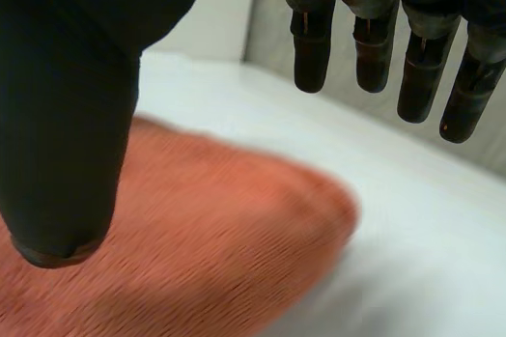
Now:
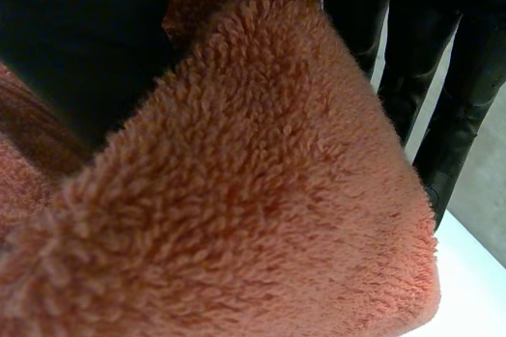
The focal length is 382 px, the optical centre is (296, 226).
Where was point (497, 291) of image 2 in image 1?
out of view
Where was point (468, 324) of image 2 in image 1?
out of view
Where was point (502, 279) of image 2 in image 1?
out of view
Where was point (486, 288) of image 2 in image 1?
out of view
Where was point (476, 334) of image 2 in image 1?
out of view
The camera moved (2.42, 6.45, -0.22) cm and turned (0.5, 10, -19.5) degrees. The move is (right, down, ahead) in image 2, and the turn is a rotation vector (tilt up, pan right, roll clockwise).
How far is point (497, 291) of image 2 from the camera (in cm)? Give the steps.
Match in image 1: out of view, so can't triangulate
Depth by eye ≈ 42.7 cm
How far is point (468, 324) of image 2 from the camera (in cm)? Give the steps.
Match in image 1: out of view, so can't triangulate
Depth by eye ≈ 30.1 cm
